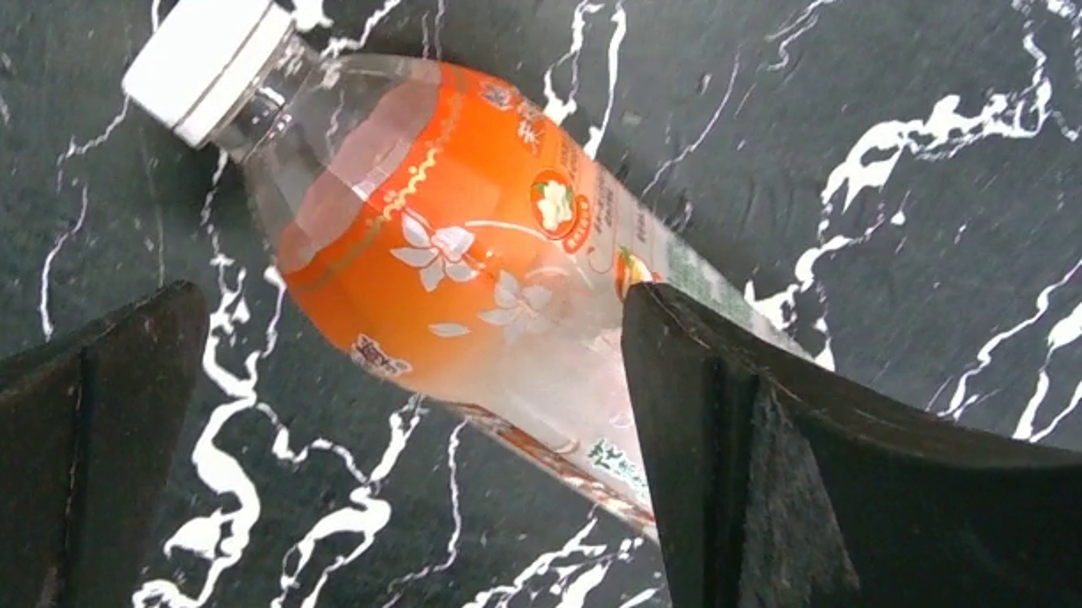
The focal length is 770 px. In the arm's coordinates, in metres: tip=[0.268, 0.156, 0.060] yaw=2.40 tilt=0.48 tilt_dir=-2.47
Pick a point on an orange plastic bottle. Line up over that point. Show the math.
Orange plastic bottle: pixel (464, 244)
Going straight down, the gripper lands at: (409, 297)
Offset right in the image ≈ 0.010 m
Offset up in the image ≈ 0.012 m
Image right, in the arm's axes = (cos(yaw), sin(yaw)) = (cos(2.40), sin(2.40)) = (-0.737, 0.675)
Image up, in the arm's axes = (-sin(yaw), cos(yaw)) = (-0.675, -0.737)
Move = offset right × image right + offset up × image up = 0.010 × (-0.737, 0.675) + 0.012 × (-0.675, -0.737) = (-0.015, -0.002) m
Target = tip + move = (0.268, 0.156) + (-0.015, -0.002) = (0.253, 0.154) m
Distance to move = √((-0.015)² + (-0.002)²) = 0.015 m
Lined up already (within 0.02 m)? 0.015 < 0.02, so yes
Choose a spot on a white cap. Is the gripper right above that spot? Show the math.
White cap: pixel (223, 29)
Going straight down, the gripper lands at: (409, 297)
Offset right in the image ≈ -0.033 m
Offset up in the image ≈ 0.048 m
Image right, in the arm's axes = (cos(yaw), sin(yaw)) = (cos(2.40), sin(2.40)) = (-0.737, 0.675)
Image up, in the arm's axes = (-sin(yaw), cos(yaw)) = (-0.675, -0.737)
Move = offset right × image right + offset up × image up = -0.033 × (-0.737, 0.675) + 0.048 × (-0.675, -0.737) = (-0.008, -0.058) m
Target = tip + move = (0.268, 0.156) + (-0.008, -0.058) = (0.260, 0.098) m
Distance to move = √((-0.008)² + (-0.058)²) = 0.059 m
Lined up (within 0.02 m)? 0.059 ≥ 0.02, so no
